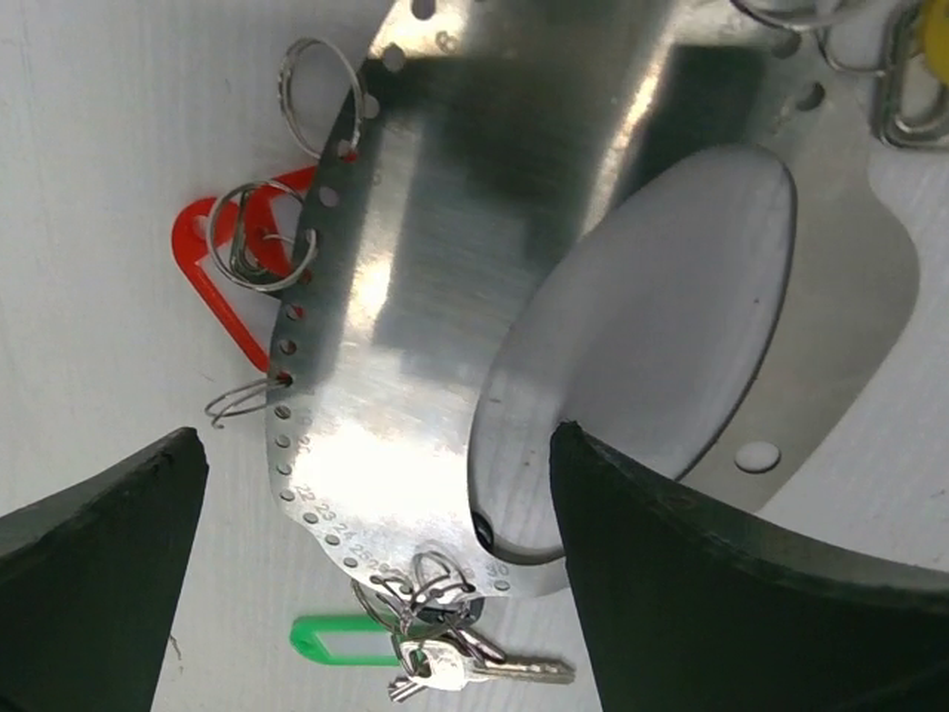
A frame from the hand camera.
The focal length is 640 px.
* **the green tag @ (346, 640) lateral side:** Left
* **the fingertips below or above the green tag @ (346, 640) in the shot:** Above
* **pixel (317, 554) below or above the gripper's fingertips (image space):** Below
